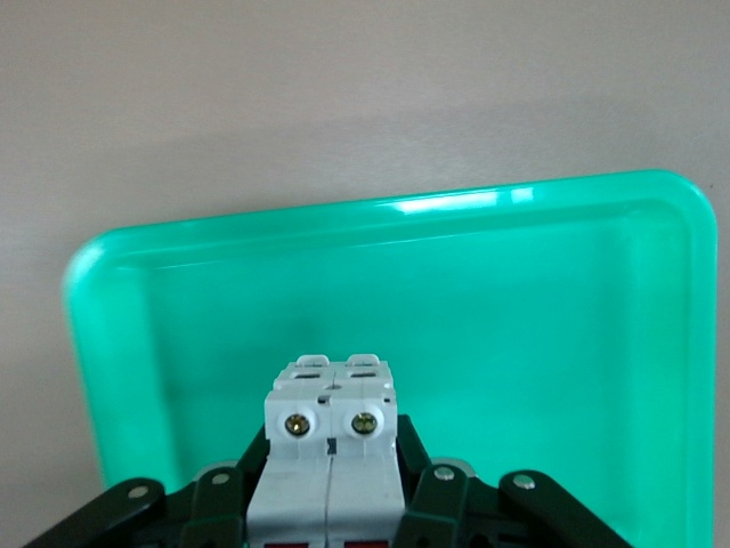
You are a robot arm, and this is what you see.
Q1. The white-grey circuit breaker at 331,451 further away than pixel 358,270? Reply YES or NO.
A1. NO

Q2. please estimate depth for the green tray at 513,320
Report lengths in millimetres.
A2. Close to 256 millimetres.

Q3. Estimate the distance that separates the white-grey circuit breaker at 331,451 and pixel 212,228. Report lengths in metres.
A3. Around 0.139 metres.

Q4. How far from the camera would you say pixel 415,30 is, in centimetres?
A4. That's 23.0 centimetres.

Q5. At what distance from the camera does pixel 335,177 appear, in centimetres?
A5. Depth: 24.1 centimetres.

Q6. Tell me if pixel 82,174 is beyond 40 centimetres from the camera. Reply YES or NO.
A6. NO

